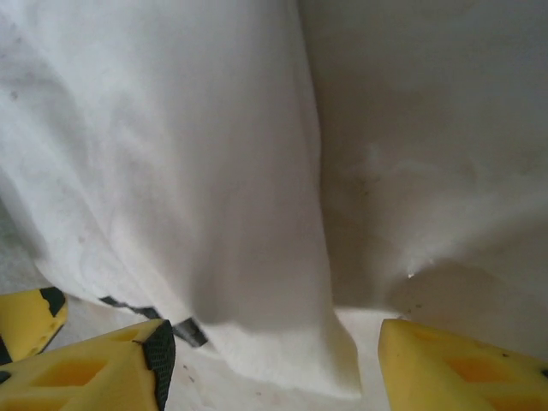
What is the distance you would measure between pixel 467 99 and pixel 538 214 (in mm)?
27

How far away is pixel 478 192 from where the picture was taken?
0.073m

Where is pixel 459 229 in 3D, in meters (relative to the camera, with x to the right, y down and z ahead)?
(0.043, 0.005, 0.078)

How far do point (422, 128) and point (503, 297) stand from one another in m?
0.044

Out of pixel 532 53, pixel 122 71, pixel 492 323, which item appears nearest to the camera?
pixel 532 53

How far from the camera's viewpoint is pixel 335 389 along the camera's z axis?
0.097 m

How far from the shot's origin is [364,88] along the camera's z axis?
0.080 metres

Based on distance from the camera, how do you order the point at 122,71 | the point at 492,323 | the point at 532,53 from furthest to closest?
the point at 122,71, the point at 492,323, the point at 532,53

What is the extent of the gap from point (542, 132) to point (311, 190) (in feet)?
0.163

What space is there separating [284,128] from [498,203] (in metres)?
0.052

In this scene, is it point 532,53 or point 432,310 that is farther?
point 432,310

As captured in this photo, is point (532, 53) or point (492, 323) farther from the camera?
point (492, 323)

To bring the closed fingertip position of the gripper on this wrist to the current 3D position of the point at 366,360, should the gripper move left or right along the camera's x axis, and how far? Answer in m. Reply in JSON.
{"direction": "right", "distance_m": 0.030}

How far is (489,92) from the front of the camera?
6.6cm

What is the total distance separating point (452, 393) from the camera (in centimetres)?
5.7

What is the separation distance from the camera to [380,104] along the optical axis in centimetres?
7.9

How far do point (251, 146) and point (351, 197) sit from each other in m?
0.031

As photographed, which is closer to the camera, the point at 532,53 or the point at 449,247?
the point at 532,53

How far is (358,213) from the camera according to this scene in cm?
9.3

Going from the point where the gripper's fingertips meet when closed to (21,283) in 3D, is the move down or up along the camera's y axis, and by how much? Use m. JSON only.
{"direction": "down", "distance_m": 0.056}

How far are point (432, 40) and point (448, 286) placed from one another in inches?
2.27

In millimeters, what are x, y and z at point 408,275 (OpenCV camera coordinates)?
(36, 18, 90)

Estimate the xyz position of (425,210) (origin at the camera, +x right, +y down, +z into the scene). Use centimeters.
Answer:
(3.7, 0.0, 8.1)

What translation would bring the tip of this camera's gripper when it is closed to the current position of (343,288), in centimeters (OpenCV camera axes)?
(2.1, -1.0, 1.2)

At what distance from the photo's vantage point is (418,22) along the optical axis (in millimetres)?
69

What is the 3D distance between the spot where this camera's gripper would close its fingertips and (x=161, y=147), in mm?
66

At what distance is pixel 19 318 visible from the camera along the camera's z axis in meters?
0.250
